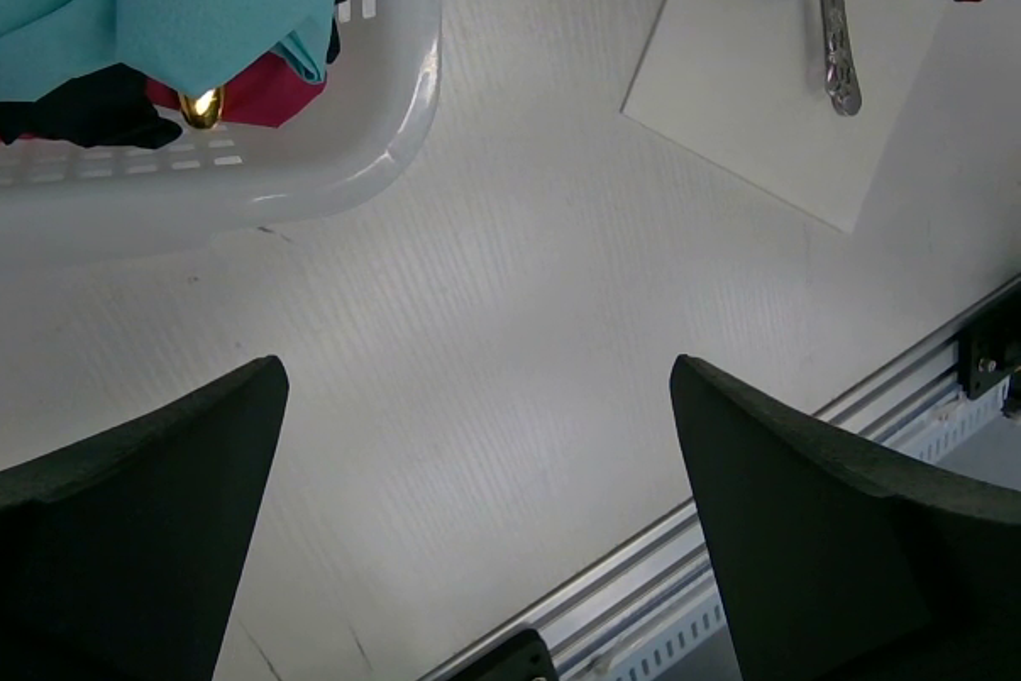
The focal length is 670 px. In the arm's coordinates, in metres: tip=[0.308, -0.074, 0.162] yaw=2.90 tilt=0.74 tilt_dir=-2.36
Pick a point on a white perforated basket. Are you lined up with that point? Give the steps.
White perforated basket: at (29, 204)
Spot straight below the gripper: (327, 250)
Gap right in the picture ≈ -0.086 m
Gap up in the picture ≈ 0.036 m
Picture right, in the arm's axes = (cos(yaw), sin(yaw)) = (cos(2.90), sin(2.90)) = (-0.971, 0.239)
Picture up, in the arm's axes = (-sin(yaw), cos(yaw)) = (-0.239, -0.971)
Move = gap right · picture right + gap up · picture up = -0.086 · (-0.971, 0.239) + 0.036 · (-0.239, -0.971) = (0.075, -0.056) m
New position = tip + move = (0.308, -0.074) + (0.075, -0.056) = (0.383, -0.130) m
Length of the move = √(0.075² + (-0.056)²) = 0.094 m
Lined up (within 0.02 m)? 0.094 ≥ 0.02, so no
